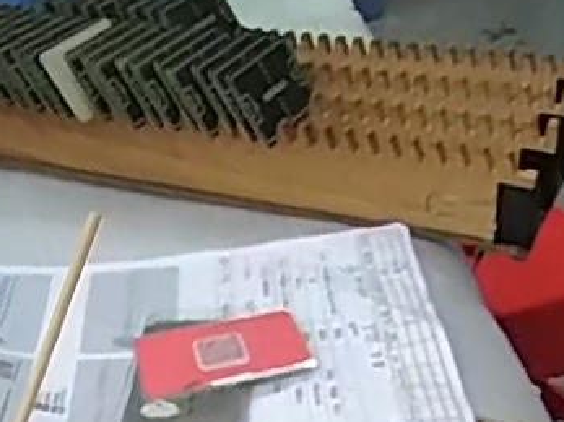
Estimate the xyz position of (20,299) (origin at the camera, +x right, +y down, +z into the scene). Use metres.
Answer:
(-0.150, 0.051, 0.587)

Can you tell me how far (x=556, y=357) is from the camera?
110.6cm

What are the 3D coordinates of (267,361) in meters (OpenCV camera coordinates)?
(-0.007, 0.076, 0.525)

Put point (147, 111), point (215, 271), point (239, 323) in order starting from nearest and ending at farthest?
1. point (239, 323)
2. point (215, 271)
3. point (147, 111)

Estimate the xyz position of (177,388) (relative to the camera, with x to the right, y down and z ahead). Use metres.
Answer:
(-0.051, 0.088, 0.510)

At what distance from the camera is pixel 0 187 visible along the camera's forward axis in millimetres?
724

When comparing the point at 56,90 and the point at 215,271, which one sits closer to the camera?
the point at 215,271

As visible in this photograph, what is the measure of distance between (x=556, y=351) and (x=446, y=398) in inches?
25.48

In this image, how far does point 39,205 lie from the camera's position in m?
0.696

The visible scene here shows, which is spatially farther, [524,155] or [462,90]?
[462,90]

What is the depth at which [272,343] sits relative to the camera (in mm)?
536

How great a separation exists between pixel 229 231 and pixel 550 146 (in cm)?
20.1

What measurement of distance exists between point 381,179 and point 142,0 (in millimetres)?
253

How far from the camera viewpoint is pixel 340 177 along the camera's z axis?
649 mm

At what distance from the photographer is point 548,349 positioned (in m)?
1.098

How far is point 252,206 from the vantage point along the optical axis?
68.5cm

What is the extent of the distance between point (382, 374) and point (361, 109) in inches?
8.67

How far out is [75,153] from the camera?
28.48 inches

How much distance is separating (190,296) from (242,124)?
0.408 ft

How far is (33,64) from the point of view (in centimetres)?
69.0

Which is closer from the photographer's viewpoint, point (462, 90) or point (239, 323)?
point (239, 323)

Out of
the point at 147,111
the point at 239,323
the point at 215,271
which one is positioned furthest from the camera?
the point at 147,111

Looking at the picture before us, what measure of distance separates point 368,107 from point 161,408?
272 mm
